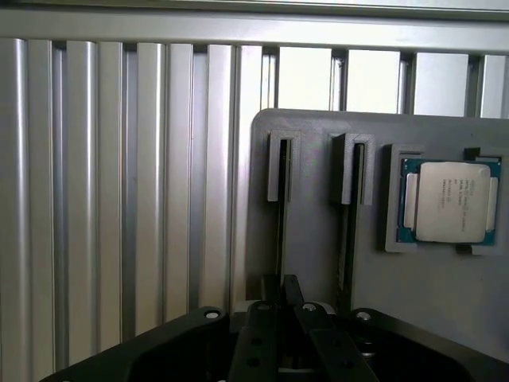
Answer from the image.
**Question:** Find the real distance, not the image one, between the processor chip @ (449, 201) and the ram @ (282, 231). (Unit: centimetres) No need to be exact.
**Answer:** 9 centimetres.

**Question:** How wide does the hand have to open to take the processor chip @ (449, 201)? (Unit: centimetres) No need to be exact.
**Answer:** 5 centimetres.

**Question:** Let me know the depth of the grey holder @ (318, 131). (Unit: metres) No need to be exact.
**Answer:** 0.17 metres.

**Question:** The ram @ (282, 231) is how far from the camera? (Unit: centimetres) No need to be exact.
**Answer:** 16 centimetres.

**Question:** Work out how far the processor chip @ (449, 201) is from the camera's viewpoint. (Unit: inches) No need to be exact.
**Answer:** 6 inches.

